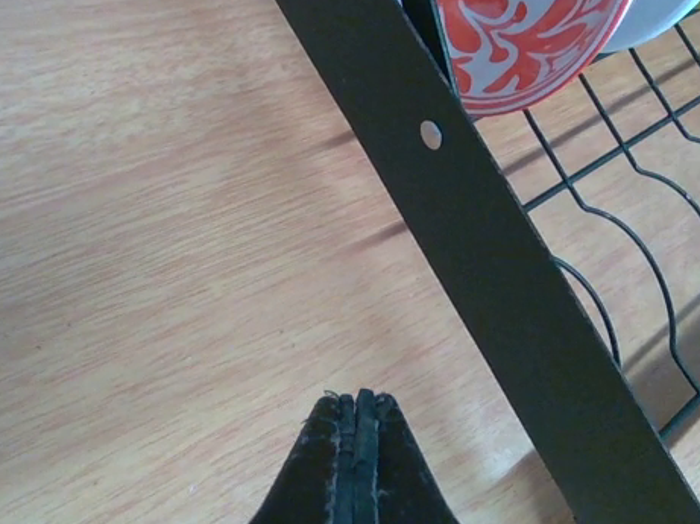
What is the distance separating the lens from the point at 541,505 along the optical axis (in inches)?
8.28

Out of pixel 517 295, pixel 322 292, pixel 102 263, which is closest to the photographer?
pixel 517 295

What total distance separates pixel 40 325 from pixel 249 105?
98mm

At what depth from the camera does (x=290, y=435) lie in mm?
186

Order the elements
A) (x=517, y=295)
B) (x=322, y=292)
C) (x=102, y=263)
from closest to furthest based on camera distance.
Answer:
1. (x=517, y=295)
2. (x=102, y=263)
3. (x=322, y=292)

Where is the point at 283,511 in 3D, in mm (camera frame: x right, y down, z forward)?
(-7, 26, 64)

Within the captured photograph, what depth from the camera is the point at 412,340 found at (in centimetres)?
20.7

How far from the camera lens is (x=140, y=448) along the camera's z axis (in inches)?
6.74

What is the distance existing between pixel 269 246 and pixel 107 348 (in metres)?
0.058

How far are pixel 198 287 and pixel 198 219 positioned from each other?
0.022m

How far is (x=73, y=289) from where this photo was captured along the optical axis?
174 mm

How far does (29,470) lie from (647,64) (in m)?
0.304

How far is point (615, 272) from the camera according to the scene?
0.247 metres

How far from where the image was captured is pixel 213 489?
0.576ft

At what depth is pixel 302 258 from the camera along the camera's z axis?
201mm

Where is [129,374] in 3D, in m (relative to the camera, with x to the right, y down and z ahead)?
(-0.064, 0.032, 0.174)

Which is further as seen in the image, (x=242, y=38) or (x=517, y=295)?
(x=242, y=38)

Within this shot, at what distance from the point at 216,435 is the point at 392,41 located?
0.123m

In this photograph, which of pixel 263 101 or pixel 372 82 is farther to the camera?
pixel 263 101

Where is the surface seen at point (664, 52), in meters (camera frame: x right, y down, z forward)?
(0.159, -0.106, 0.292)

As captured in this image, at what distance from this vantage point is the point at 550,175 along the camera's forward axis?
0.247m

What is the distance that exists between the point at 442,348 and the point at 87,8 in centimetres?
16.9
